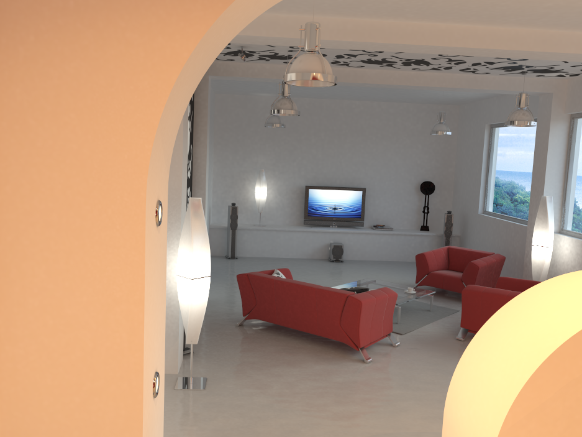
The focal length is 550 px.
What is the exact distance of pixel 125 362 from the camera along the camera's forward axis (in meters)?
1.96

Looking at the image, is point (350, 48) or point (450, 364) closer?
point (350, 48)

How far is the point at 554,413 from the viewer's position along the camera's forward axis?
2.09 meters

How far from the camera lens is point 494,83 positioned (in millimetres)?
8180

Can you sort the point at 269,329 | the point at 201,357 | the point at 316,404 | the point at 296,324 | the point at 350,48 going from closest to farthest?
the point at 316,404
the point at 350,48
the point at 201,357
the point at 296,324
the point at 269,329

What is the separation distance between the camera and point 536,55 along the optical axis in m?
5.52

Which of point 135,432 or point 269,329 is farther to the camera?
point 269,329

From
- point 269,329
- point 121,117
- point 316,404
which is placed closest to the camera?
point 121,117

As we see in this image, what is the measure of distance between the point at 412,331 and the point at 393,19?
3.95 metres

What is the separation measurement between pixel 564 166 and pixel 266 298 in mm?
5059

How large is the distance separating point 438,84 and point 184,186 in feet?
14.8

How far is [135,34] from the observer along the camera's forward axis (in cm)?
183

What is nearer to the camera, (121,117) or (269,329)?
(121,117)

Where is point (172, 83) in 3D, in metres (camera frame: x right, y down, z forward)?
(-0.40, -0.46, 1.86)

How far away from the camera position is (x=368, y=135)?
40.8ft

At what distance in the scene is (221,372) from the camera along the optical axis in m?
5.57

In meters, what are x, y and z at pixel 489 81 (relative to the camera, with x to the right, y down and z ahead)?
(2.93, -2.03, 8.17)

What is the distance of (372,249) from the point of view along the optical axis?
12131mm

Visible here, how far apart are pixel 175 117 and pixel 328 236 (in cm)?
997

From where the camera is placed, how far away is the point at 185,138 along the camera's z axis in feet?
17.7

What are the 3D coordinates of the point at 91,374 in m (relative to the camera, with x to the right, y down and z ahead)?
(-0.71, 0.56, 1.95)

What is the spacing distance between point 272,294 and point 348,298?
1.07m

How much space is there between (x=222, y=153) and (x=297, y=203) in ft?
6.67
